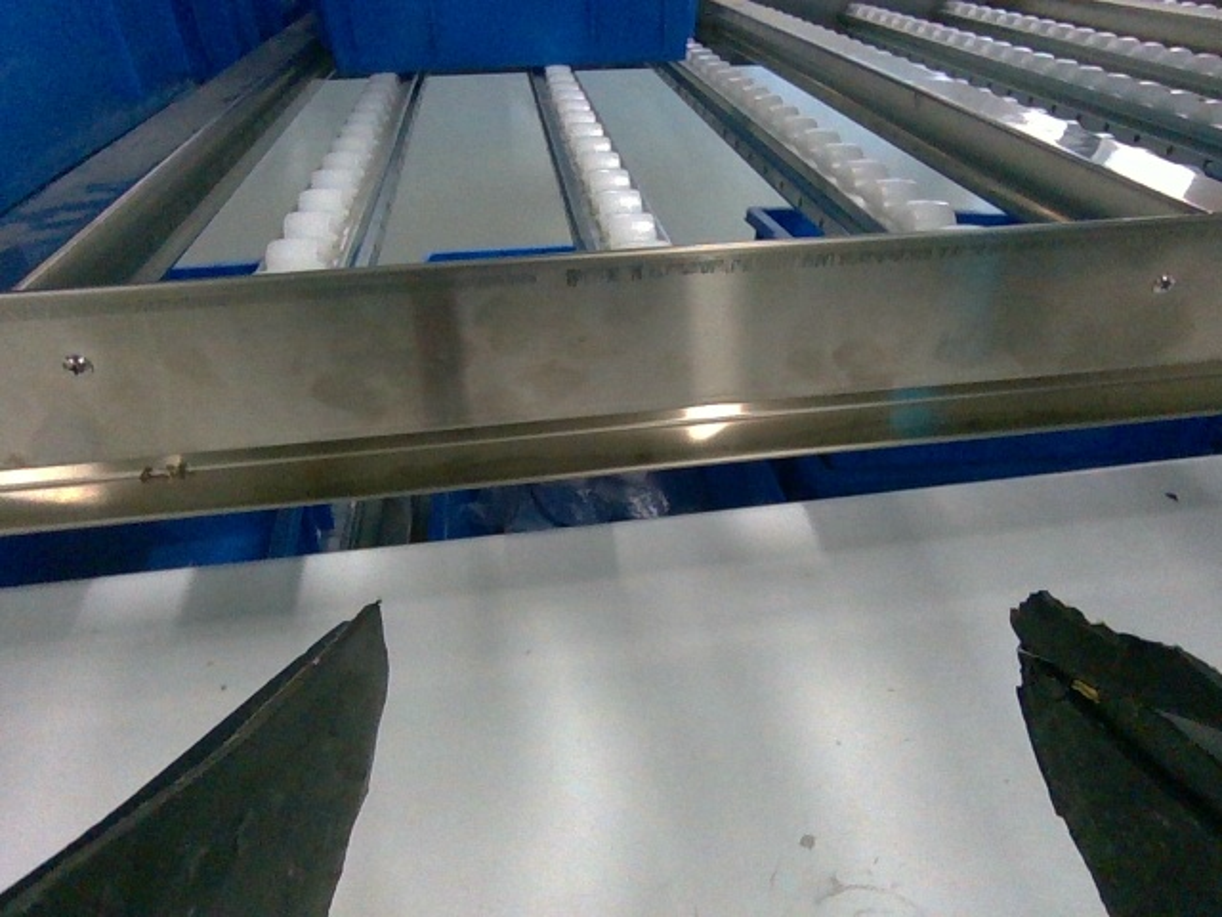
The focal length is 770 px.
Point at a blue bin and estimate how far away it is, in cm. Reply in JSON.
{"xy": [401, 37], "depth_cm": 66.6}
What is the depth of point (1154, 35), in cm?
87.8
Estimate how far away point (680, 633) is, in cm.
36.4
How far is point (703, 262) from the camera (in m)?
0.267
